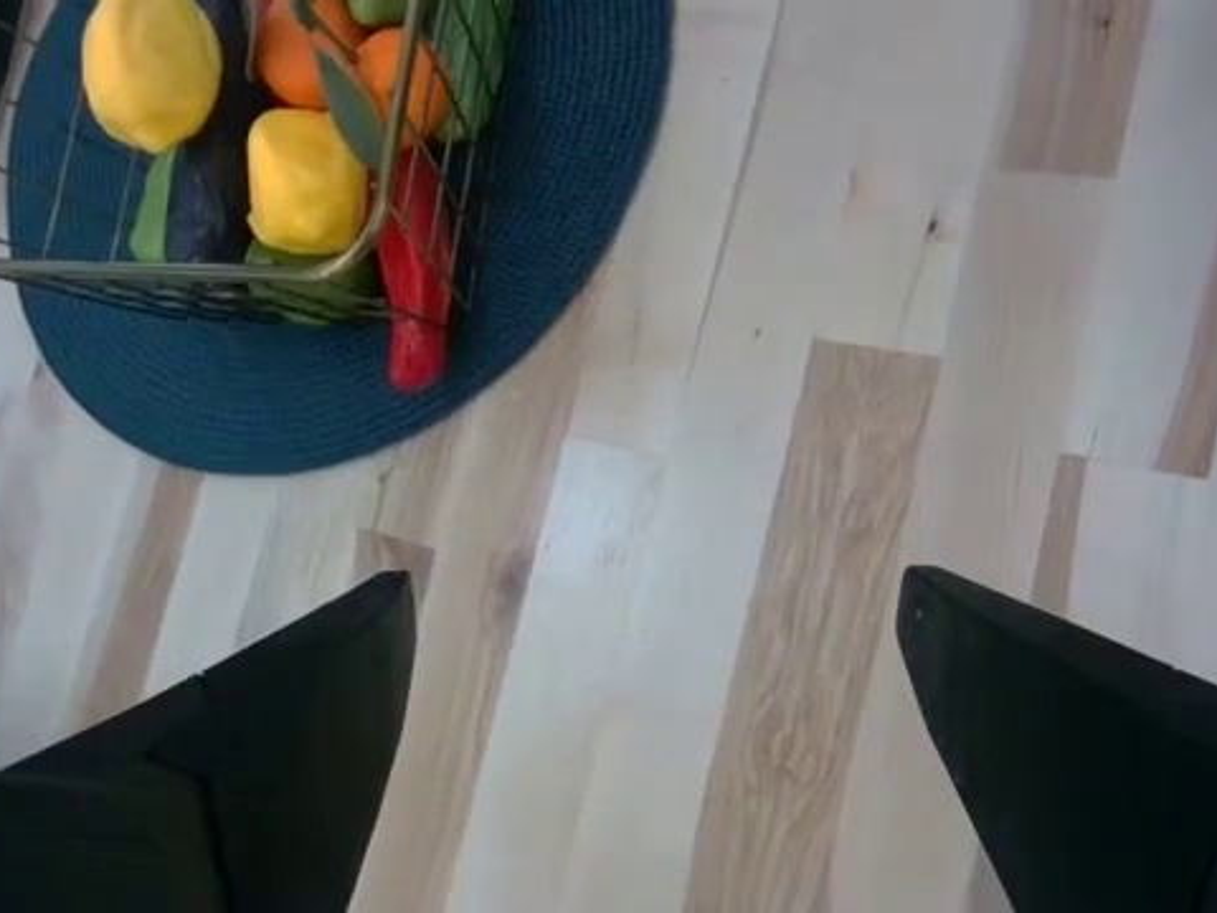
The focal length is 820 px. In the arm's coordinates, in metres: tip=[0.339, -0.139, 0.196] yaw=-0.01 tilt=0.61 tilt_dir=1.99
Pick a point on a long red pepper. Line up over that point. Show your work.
Long red pepper: pixel (414, 262)
Spot straight below the gripper: (768, 624)
Offset right in the image ≈ -0.128 m
Offset up in the image ≈ 0.142 m
Image right, in the arm's axes = (cos(yaw), sin(yaw)) = (cos(-0.01), sin(-0.01)) = (1.000, -0.010)
Image up, in the arm's axes = (-sin(yaw), cos(yaw)) = (0.010, 1.000)
Move = offset right * image right + offset up * image up = -0.128 * (1.000, -0.010) + 0.142 * (0.010, 1.000) = (-0.127, 0.143) m
New position = tip + move = (0.339, -0.139) + (-0.127, 0.143) = (0.212, 0.004) m
Distance to move = sqrt((-0.127)^2 + 0.143^2) = 0.191 m
Lined up already (within 0.02 m)? 0.191 >= 0.02, so no
